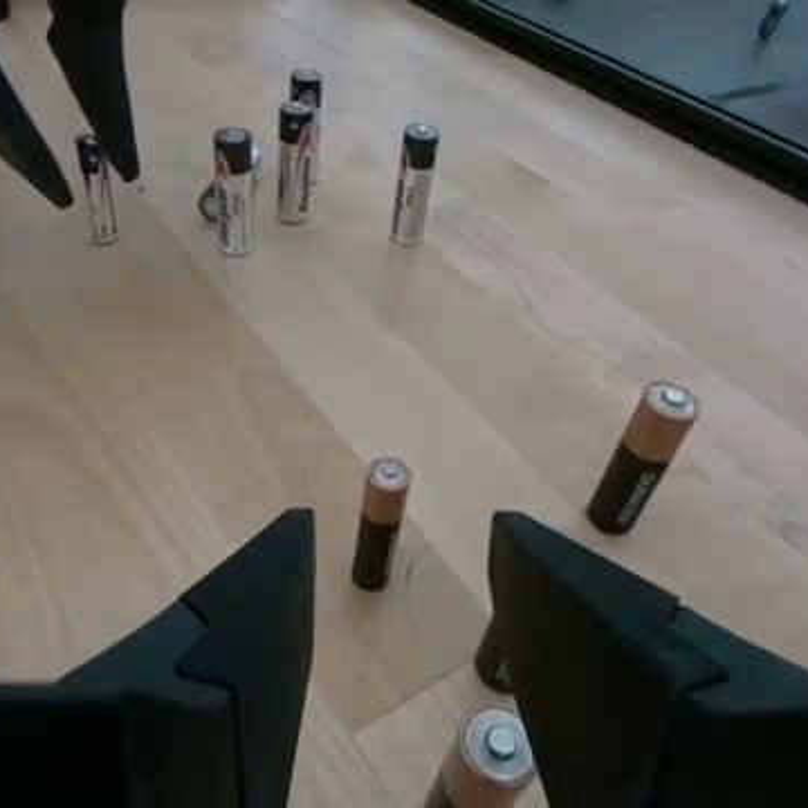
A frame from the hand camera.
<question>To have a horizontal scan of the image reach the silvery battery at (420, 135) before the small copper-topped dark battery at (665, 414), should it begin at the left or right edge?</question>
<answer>left</answer>
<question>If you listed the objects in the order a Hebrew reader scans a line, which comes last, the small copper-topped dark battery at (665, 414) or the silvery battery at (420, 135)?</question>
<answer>the silvery battery</answer>
